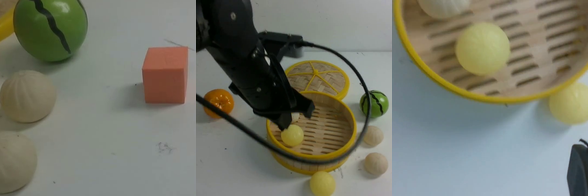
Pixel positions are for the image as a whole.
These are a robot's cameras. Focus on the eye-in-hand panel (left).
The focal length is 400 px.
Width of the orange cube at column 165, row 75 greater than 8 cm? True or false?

false

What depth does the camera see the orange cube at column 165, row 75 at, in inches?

12.7 in

